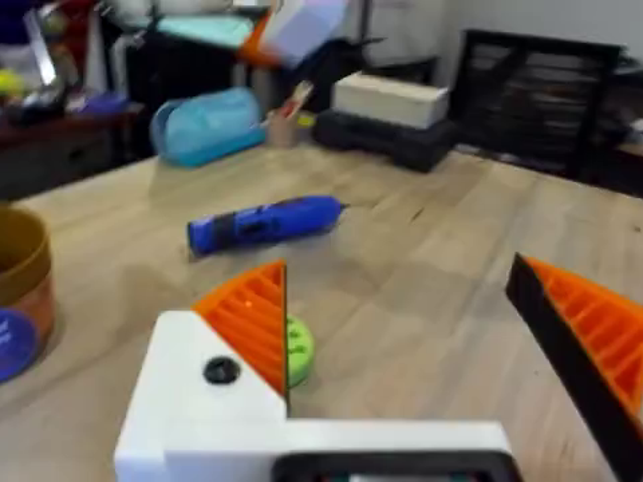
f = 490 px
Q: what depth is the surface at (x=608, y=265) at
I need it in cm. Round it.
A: Approx. 66cm.
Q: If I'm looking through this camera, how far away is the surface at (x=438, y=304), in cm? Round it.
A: Approx. 53cm.
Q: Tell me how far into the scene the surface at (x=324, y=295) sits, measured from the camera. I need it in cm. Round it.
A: Approx. 51cm.
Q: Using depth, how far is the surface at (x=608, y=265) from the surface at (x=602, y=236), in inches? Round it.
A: Approx. 4in.
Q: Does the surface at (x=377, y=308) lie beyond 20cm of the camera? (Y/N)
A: Y.
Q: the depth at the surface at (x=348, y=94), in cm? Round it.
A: Approx. 92cm.
